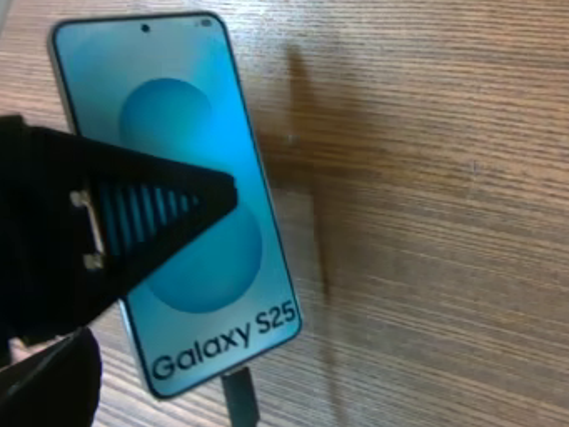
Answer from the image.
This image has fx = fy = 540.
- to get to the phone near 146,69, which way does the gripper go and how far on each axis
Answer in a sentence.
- The fingertips need to go 80 mm to the left, 22 mm up and 122 mm forward.
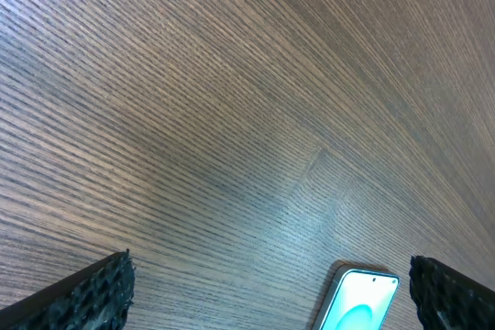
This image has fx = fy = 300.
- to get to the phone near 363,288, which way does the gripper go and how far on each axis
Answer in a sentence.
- The fingertips need to go 64 mm to the right, 104 mm down and 85 mm forward.
